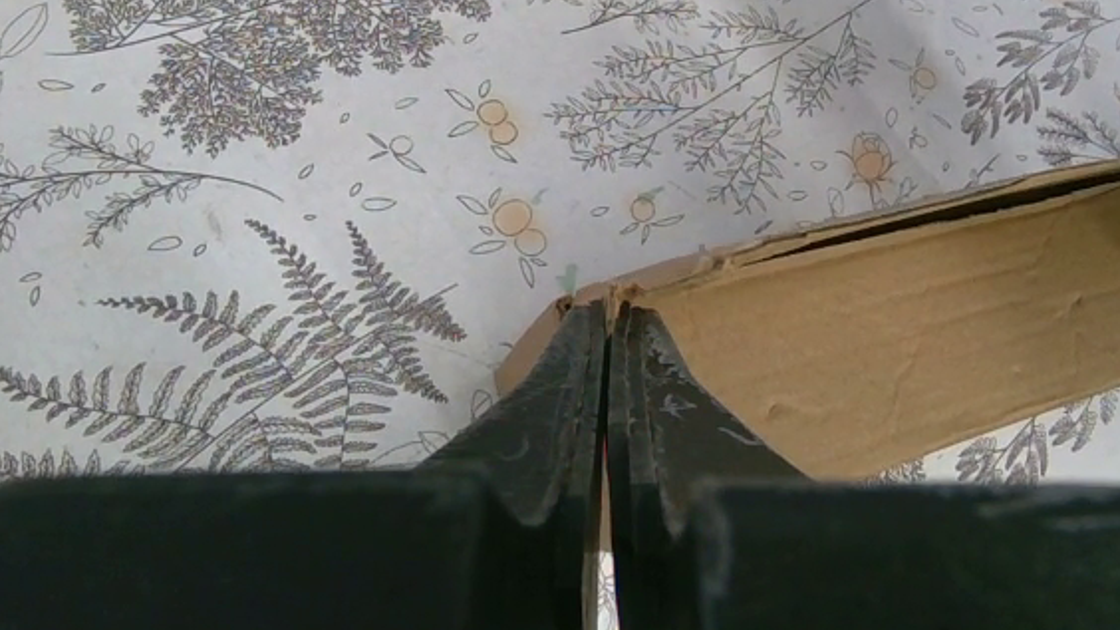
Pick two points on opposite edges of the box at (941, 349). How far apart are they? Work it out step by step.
Real size ≈ 5.1 cm
Opposite edges: (909, 208), (962, 439)
Size in the image = √((962 - 909)² + (439 - 208)²) = 237 px
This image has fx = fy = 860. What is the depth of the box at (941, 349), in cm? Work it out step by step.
Distance = focal length × real size / size in the image = 860 × 5.1 / 237 = 18.5 cm
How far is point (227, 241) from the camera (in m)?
0.245
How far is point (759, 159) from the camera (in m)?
0.300
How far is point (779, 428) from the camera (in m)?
0.172
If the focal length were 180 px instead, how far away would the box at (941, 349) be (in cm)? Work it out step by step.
Distance = focal length × real size / size in the image = 180 × 5.1 / 237 = 3.9 cm
